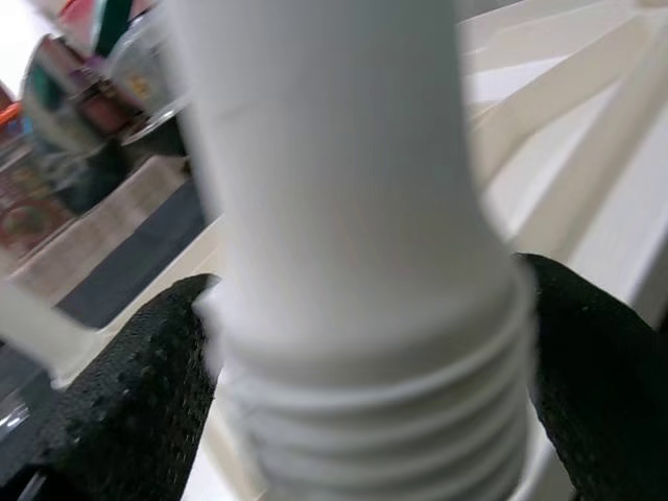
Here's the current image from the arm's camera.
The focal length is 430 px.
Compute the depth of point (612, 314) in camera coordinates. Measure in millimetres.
67
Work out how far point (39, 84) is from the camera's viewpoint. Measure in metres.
0.907
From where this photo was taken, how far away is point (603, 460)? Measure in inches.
2.4
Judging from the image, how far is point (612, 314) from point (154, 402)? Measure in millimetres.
73
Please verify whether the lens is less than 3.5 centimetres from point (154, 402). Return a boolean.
False
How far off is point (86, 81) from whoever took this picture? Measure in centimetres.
96.5
